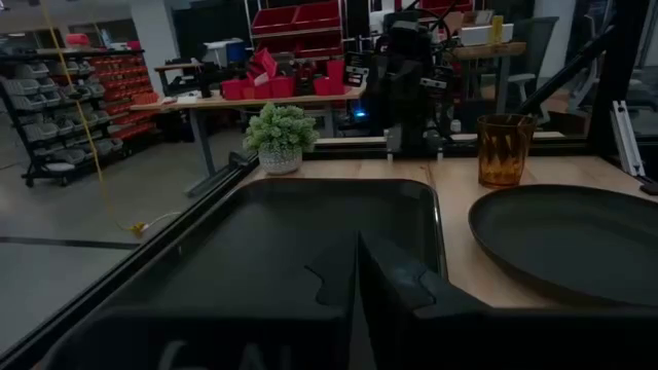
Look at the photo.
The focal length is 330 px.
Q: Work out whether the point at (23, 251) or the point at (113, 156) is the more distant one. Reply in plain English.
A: The point at (113, 156) is more distant.
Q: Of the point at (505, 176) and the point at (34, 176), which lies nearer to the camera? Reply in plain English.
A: The point at (505, 176) is closer.
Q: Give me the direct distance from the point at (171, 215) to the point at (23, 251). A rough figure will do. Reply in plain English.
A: 0.9 metres or so.
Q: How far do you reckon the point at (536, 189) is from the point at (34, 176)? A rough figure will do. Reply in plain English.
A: 4.3 metres or so.
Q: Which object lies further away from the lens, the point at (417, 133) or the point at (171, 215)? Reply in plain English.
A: The farther one is the point at (171, 215).
